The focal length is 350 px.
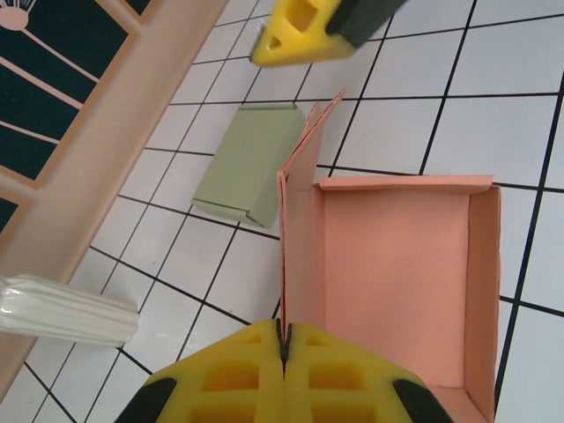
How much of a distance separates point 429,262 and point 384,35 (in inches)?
14.18

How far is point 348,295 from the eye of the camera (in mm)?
236

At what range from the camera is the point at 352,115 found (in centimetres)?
42.8

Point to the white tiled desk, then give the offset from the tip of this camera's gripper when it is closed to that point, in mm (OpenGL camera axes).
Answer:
(520, 132), offset (219, 109, -224)

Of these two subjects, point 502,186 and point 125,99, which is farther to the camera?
point 125,99

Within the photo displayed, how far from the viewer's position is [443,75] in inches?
15.24

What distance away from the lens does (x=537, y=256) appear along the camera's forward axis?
0.27 metres

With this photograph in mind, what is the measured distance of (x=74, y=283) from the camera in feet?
1.87

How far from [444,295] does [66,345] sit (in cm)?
53.1

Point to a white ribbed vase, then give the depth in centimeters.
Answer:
[66, 308], 37.7 centimeters

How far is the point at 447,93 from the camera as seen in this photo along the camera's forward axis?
376 millimetres

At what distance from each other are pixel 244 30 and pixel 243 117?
0.932 feet

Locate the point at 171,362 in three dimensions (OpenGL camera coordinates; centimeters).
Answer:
(-12.7, -17.4, -40.4)

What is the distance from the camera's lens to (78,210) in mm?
607

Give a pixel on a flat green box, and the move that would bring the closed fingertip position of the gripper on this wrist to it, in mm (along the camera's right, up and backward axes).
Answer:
(249, 165), offset (-38, 92, -327)

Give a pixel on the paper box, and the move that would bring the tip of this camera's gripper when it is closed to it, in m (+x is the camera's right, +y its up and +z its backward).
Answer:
[397, 282], offset (0.076, -0.011, -0.136)

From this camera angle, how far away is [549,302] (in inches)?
10.01

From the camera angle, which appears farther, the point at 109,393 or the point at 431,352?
the point at 109,393

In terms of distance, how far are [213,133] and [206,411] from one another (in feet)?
1.75

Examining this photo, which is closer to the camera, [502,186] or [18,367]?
[502,186]

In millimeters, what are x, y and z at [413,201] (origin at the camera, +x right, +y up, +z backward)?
(86, 8, -224)
